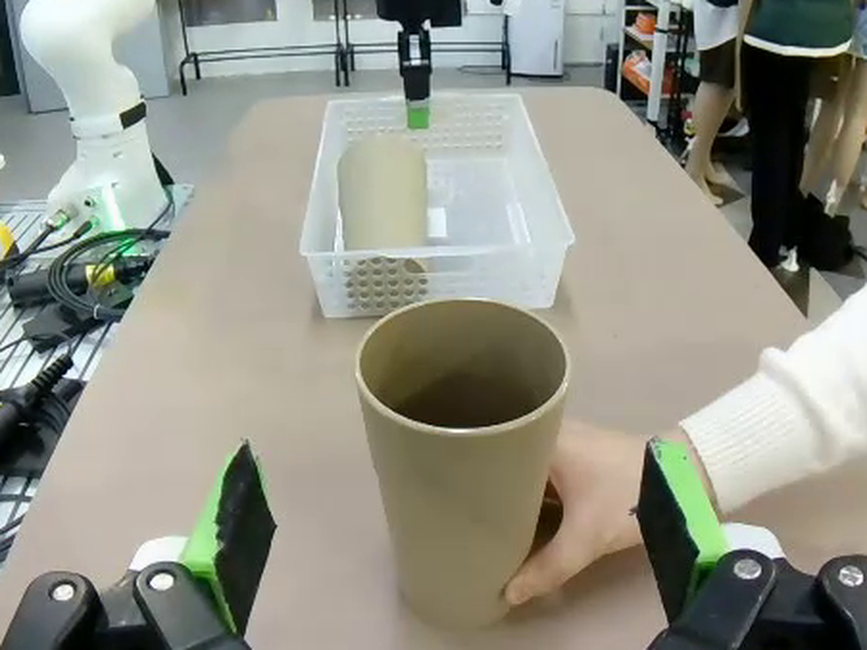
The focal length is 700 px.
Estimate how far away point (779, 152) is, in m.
1.938
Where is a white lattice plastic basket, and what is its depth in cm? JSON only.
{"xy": [498, 224], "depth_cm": 70.5}
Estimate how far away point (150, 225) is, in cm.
97.4
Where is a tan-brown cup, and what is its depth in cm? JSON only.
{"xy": [464, 377], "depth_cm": 32.3}
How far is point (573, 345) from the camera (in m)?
0.534
